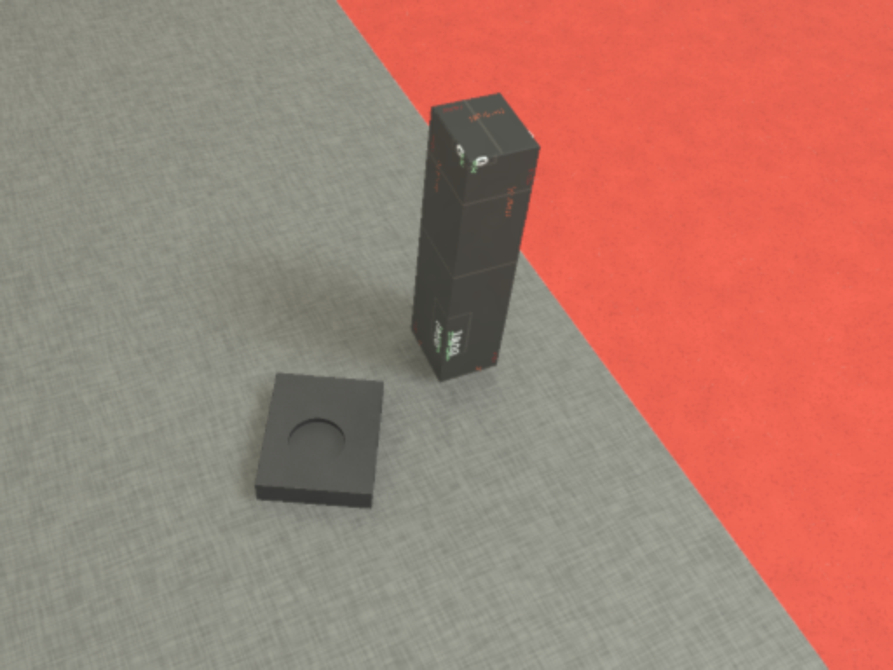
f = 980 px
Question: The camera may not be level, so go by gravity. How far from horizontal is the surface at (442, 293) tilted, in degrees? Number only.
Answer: 90

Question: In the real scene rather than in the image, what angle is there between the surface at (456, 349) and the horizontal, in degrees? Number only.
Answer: 90

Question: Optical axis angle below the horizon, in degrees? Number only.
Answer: 49

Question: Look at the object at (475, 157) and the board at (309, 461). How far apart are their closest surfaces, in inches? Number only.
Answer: 1.5

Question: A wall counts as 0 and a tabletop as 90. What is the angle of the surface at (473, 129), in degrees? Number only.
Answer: 90

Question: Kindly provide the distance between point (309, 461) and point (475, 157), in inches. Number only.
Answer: 8.0

